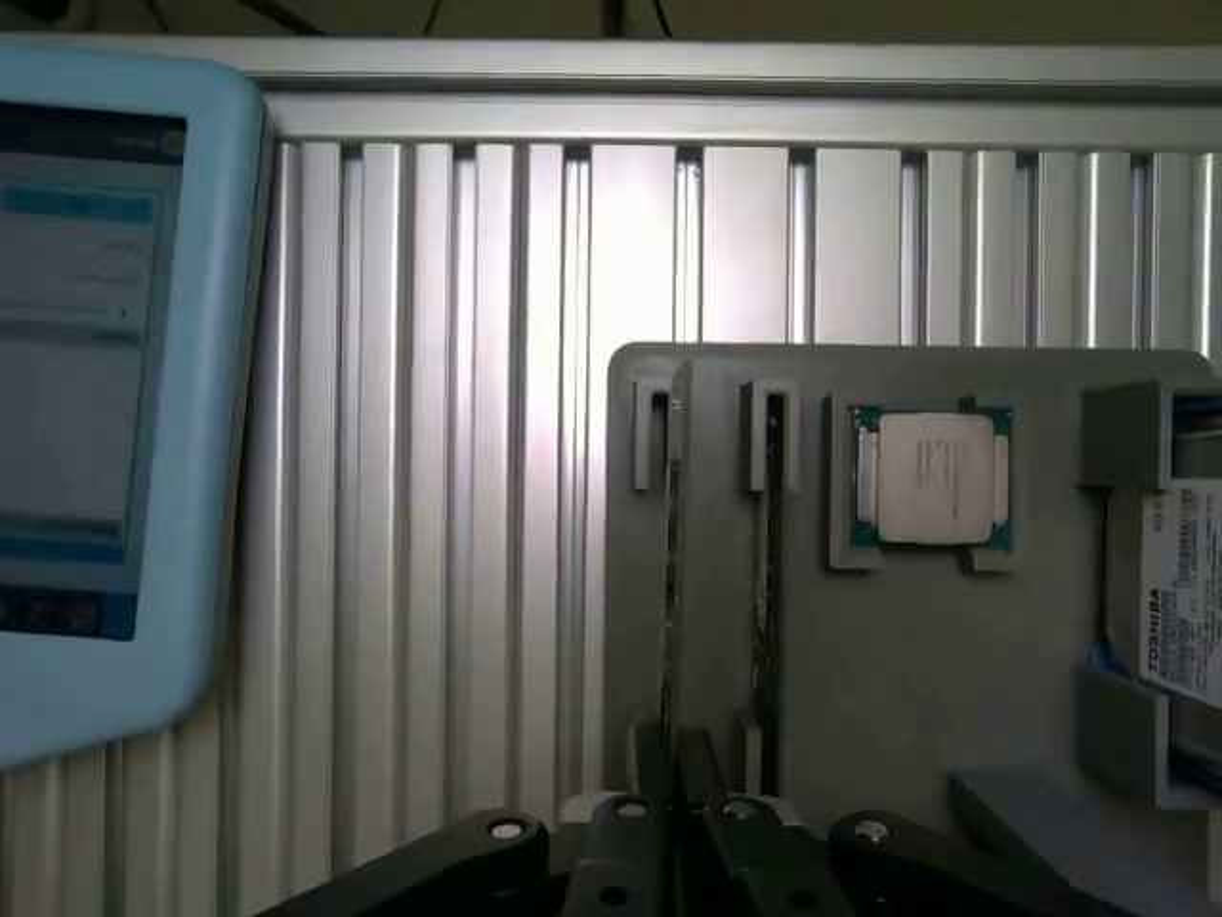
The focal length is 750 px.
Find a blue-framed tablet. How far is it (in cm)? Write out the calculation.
Position in the image: (134, 153)
Edges: (135, 56), (135, 732)
Size in pixels = 732 - 56 = 676 px
Actual size ≈ 21.0 cm
Depth = focal length × actual size / size in pixels = 750 × 21.0 / 676 = 23.3 cm
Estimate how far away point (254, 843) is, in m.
0.263
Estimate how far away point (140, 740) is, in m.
0.264
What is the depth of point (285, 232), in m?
0.264
